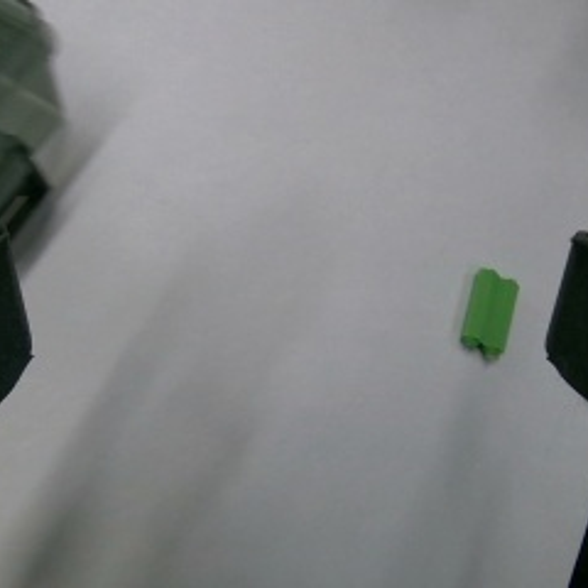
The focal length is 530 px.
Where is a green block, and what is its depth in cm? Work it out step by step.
Pixel: (493, 292)
Opposite edges: (481, 350), (498, 276)
Size in pixels = √((498 − 481)² + (350 − 276)²) = 76 px
Physical size ≈ 2.4 cm
Depth = focal length × physical size ÷ size in pixels = 530 × 2.4 ÷ 76 = 16.7 cm
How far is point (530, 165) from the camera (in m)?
0.187
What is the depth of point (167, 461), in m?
0.140
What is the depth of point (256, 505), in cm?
14.1
